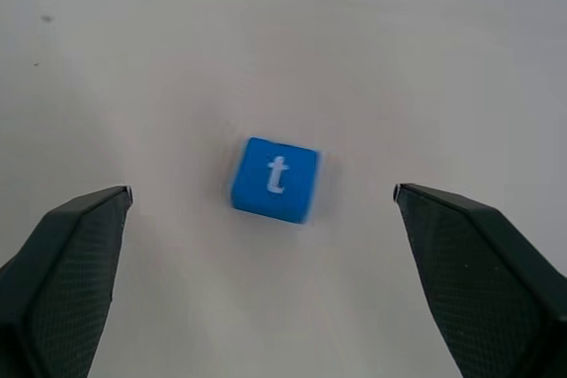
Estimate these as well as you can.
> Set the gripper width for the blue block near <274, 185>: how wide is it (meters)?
0.033 m
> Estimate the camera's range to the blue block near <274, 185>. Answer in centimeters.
16.3 cm
